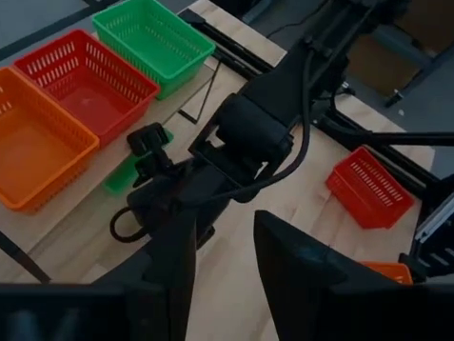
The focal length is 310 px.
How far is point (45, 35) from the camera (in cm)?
176.0
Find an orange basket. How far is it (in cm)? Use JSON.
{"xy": [13, 139], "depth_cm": 37.7}
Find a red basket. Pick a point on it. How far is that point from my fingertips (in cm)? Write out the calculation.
Where the fingertips would meet: at (229, 226), depth ≈ 11.0 cm
Red basket: at (373, 197), depth ≈ 67.0 cm
Forward = object depth - fingertip depth = 67.0 - 11.0 = 56.0 cm
Right of the fingertips ≈ 36.7 cm
Down from the fingertips ≈ 3.6 cm
Total distance = sqrt(forward^2 + right^2 + down^2) = sqrt(56.0^2 + 36.7^2 + 3.6^2) = 67.1 cm
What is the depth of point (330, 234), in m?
0.61
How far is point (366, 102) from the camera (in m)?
2.17
